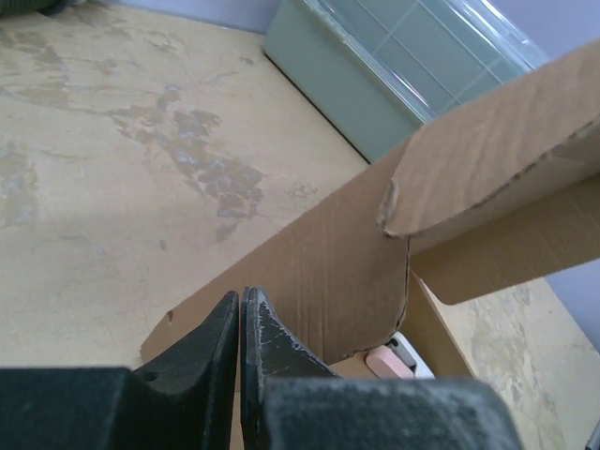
Of the two, the surface at (590, 271) and the surface at (142, 164), the farther is the surface at (590, 271).
Of the surface at (423, 292) and the surface at (467, 335), the lower depth value goes to the surface at (423, 292).
The distance between the camera and the surface at (135, 258) comes out to 31.2 centimeters.
In this image, the depth of the surface at (389, 56) is roughly 50.4 centimeters.
